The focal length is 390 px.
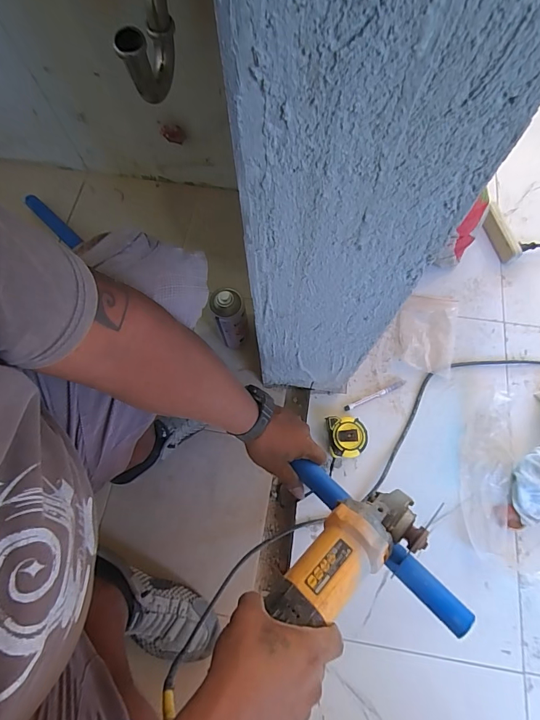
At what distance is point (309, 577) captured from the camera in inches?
15.74

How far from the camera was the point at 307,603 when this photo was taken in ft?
1.262

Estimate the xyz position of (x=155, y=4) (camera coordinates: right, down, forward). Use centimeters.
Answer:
(-16.7, -51.9, 54.6)

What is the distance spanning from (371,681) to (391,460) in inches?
13.39

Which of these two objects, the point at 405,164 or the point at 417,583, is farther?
the point at 417,583

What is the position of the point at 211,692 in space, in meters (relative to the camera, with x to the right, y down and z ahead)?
(-0.043, 0.244, 0.295)

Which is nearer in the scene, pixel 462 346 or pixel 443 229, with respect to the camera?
pixel 443 229

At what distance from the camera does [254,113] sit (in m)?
0.205

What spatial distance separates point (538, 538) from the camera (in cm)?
68.4

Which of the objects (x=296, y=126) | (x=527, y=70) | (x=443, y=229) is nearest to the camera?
(x=527, y=70)

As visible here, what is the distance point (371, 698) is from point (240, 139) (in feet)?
2.580

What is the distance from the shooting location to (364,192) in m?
0.249

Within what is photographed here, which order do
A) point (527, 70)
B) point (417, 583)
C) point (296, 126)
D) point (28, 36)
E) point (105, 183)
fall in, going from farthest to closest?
point (105, 183), point (28, 36), point (417, 583), point (296, 126), point (527, 70)

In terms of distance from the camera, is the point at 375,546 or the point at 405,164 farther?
the point at 375,546

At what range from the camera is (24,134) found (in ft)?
2.910

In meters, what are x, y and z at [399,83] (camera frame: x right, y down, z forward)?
(0.061, -0.130, 0.178)

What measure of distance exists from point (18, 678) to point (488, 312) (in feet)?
2.914

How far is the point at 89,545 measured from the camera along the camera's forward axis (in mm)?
343

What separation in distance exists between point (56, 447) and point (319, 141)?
0.306m

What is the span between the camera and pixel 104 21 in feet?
1.934

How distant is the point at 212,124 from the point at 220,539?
2.697ft

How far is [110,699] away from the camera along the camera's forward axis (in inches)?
16.20

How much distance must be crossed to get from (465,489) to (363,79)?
27.96 inches
